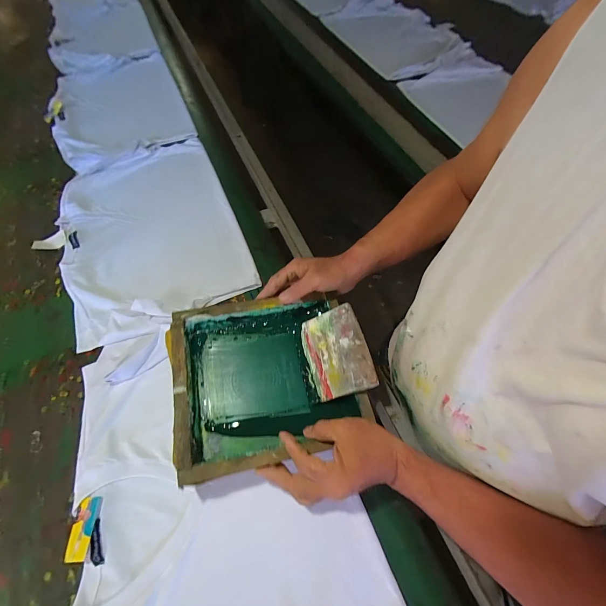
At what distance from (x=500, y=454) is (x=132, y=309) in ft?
1.907

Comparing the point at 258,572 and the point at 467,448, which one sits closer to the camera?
the point at 467,448

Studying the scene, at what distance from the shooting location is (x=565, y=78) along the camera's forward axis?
0.216 metres

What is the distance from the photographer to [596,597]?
254mm

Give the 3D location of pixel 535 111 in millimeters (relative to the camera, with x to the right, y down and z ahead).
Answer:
(185, -152, 239)

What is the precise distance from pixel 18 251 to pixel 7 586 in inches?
23.24

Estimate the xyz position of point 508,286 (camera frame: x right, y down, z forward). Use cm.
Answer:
(18.0, -1.4, 26.3)

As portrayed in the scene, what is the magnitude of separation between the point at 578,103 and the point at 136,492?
63.4cm

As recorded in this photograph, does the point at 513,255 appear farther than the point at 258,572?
No

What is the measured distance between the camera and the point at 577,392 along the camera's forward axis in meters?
0.224

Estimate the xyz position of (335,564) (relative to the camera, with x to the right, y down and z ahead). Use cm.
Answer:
(4.3, 34.3, 39.6)

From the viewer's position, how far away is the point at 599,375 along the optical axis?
0.210 meters

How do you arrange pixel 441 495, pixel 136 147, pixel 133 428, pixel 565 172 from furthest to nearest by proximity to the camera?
pixel 136 147, pixel 133 428, pixel 441 495, pixel 565 172

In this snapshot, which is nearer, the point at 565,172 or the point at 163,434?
the point at 565,172

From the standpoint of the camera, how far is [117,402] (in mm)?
481

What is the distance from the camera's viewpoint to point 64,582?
390 mm

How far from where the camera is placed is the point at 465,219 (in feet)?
1.019

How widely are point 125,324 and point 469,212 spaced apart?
551mm

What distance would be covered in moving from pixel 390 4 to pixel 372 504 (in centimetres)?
167.2

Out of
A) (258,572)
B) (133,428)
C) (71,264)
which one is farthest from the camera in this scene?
(71,264)

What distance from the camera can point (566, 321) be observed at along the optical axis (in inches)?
9.02

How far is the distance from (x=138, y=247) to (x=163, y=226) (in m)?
0.072

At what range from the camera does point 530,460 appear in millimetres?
297
